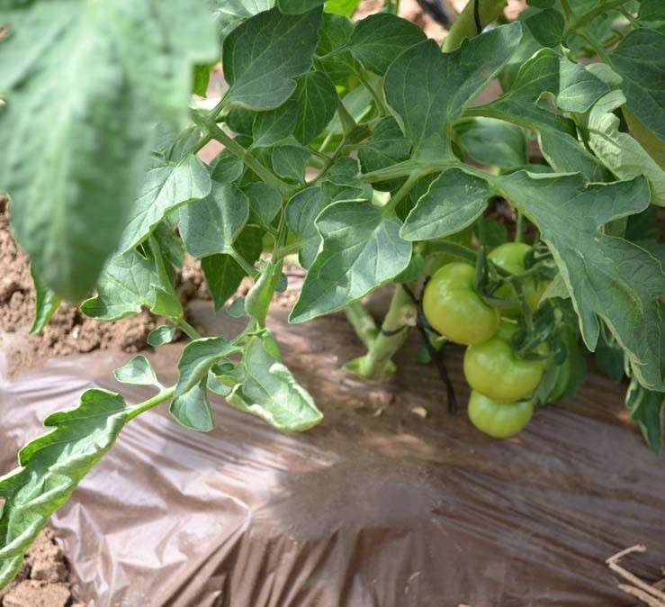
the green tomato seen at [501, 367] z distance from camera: 36 in
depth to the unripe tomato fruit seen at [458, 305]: 35 in
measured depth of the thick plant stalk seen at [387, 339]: 39 in
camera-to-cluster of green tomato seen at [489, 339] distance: 37 in
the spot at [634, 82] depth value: 30 in
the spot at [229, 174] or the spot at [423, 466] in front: the spot at [229, 174]
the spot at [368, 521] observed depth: 36 in
